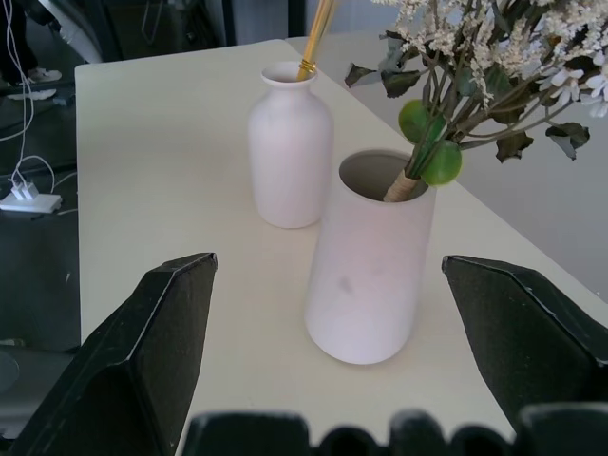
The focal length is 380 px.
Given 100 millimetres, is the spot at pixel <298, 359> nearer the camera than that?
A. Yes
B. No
B
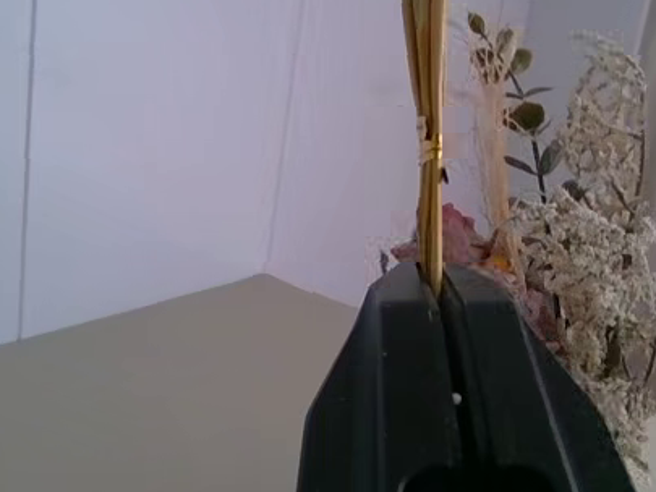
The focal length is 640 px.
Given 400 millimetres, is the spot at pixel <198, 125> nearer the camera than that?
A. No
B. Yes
A
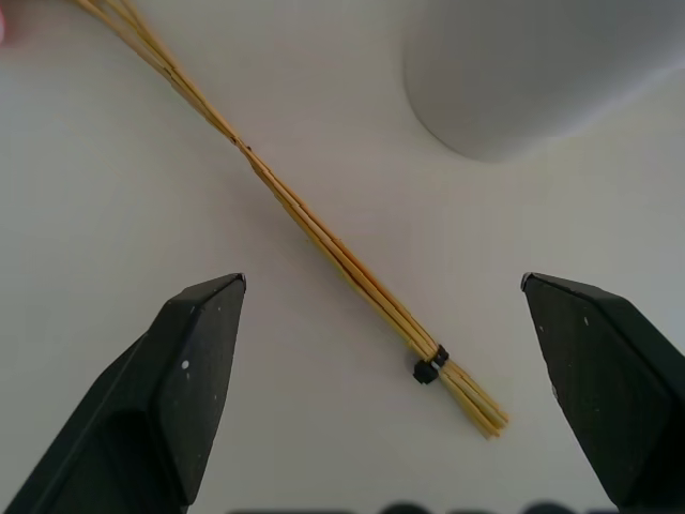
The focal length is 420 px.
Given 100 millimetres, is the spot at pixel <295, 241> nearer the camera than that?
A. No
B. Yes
A
